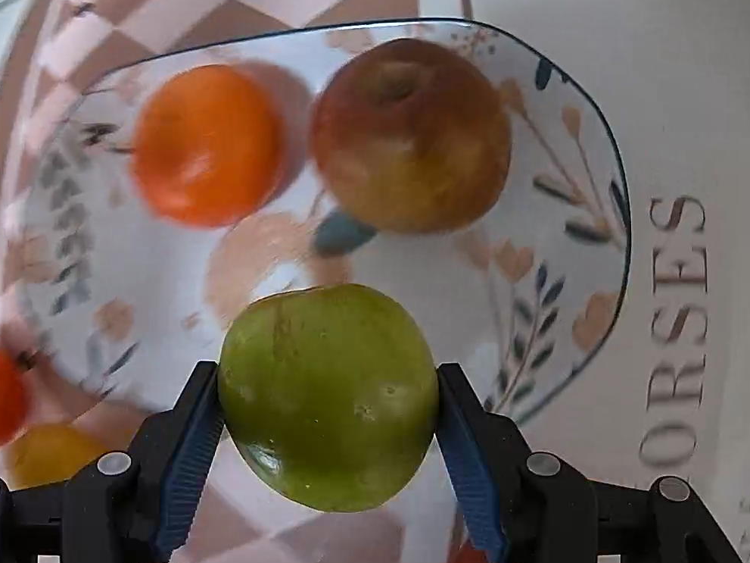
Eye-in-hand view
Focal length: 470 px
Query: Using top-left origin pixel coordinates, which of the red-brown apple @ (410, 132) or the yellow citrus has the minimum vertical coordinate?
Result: the red-brown apple
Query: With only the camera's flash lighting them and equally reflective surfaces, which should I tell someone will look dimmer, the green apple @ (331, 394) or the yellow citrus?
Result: the yellow citrus
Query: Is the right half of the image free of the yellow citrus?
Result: yes
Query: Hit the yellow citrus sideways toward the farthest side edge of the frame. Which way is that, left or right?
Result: right
